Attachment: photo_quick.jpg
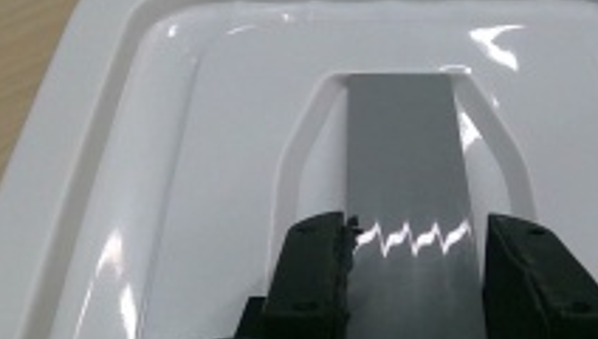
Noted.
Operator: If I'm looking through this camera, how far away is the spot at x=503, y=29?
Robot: 21.4 cm.
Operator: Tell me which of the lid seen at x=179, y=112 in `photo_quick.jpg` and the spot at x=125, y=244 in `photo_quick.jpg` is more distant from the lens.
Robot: The lid seen at x=179, y=112 in `photo_quick.jpg`.
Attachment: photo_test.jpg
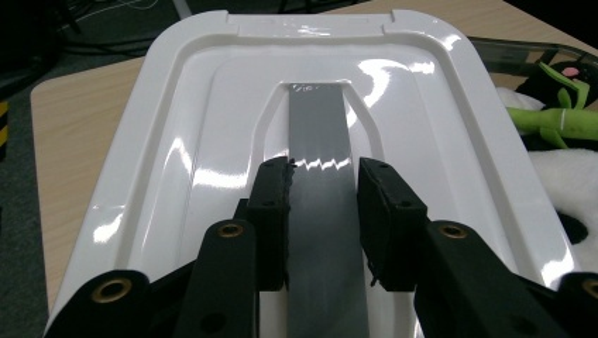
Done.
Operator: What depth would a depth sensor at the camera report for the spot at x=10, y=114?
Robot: 117.9 cm.
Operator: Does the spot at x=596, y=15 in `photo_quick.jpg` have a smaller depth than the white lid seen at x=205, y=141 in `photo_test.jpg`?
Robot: No.
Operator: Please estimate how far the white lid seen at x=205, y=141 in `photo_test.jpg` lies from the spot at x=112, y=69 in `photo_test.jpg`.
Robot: 33.7 cm.
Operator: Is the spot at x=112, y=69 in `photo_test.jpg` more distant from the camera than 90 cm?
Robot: No.
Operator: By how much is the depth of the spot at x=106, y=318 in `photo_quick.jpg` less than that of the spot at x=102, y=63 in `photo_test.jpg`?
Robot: 126.9 cm.
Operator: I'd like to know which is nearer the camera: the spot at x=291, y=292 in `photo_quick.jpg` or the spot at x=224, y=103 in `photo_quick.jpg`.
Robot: The spot at x=291, y=292 in `photo_quick.jpg`.
